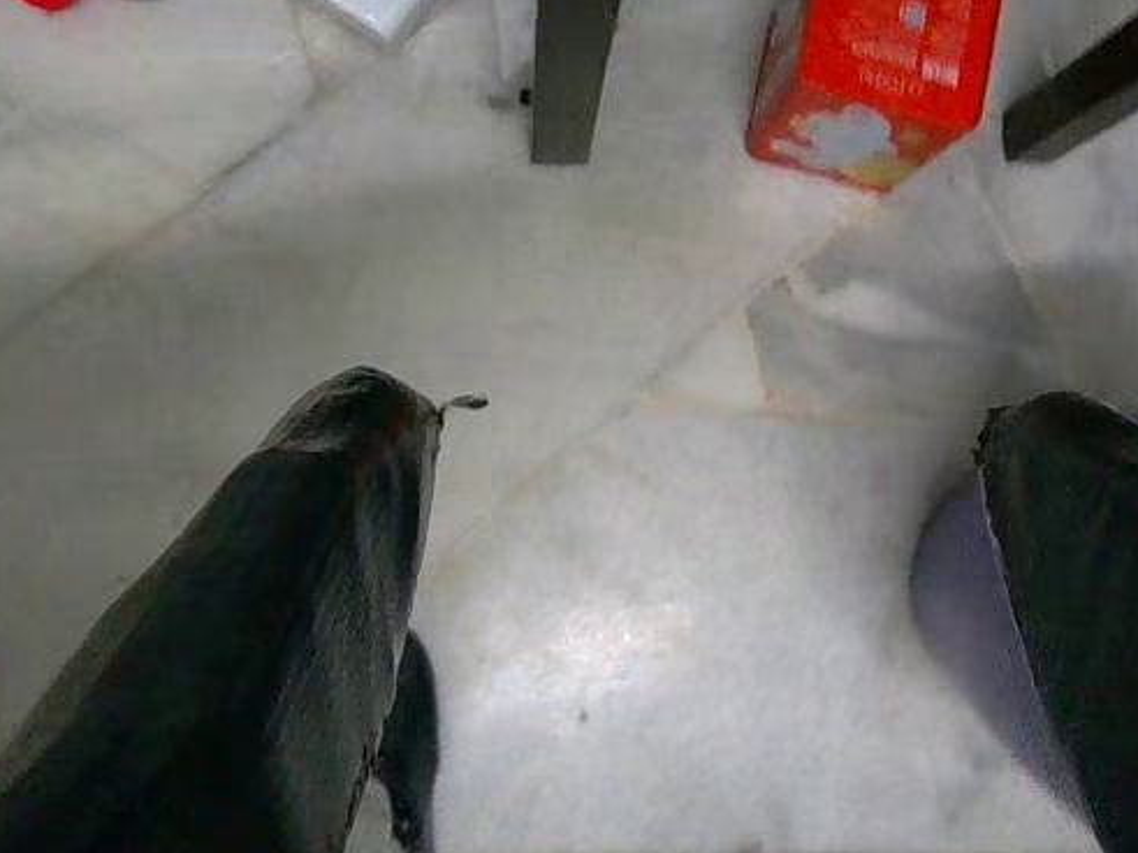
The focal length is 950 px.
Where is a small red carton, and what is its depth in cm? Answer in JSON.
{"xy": [874, 70], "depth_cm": 54.1}
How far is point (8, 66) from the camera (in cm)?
57.8
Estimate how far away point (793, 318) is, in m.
0.654
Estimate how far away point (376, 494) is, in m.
0.079
